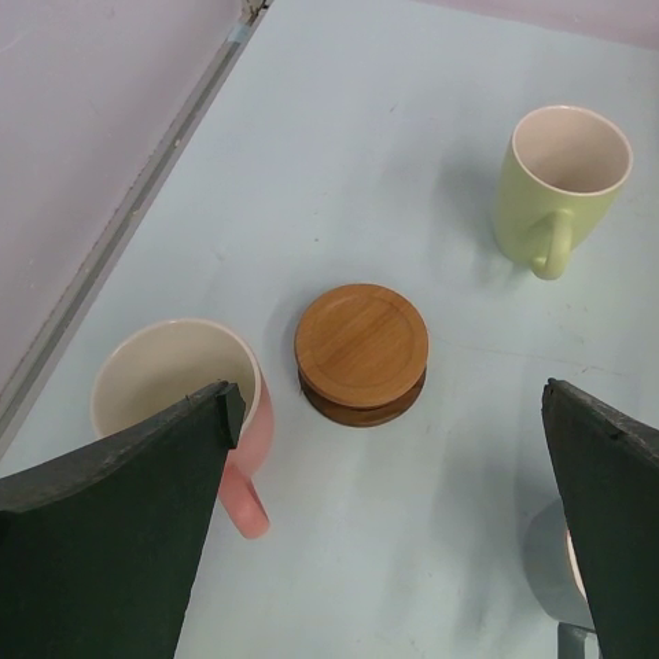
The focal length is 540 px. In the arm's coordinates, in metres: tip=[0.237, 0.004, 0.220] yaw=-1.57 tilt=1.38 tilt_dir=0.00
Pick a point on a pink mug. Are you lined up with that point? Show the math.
Pink mug: at (170, 357)
Spot straight below the gripper: (379, 524)
Offset right in the picture ≈ -0.117 m
Offset up in the picture ≈ 0.074 m
Picture right, in the arm's axes = (cos(yaw), sin(yaw)) = (cos(-1.57), sin(-1.57)) = (0.001, -1.000)
Picture up, in the arm's axes = (-sin(yaw), cos(yaw)) = (1.000, 0.001)
Move = offset right * picture right + offset up * picture up = -0.117 * (0.001, -1.000) + 0.074 * (1.000, 0.001) = (0.074, 0.117) m
New position = tip + move = (0.237, 0.004) + (0.074, 0.117) = (0.311, 0.121) m
Distance to move = sqrt(0.074^2 + 0.117^2) = 0.138 m
Lined up (within 0.02 m)? 0.138 >= 0.02, so no
